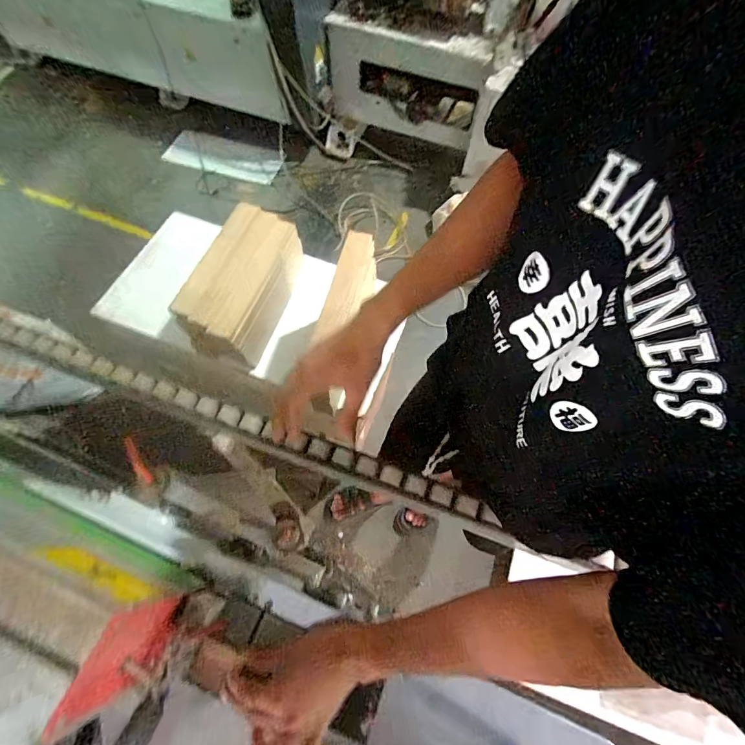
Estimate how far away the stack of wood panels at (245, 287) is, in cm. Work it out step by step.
Opposite edges: (275, 214), (204, 354)
Actual size ≈ 35.1 cm
Size in pixels = sqrt((275 - 204)^2 + (354 - 214)^2) = 157 px
Focal length ≈ 380 px
Depth = focal length * actual size / size in pixels = 380 * 35.1 / 157 = 85.0 cm
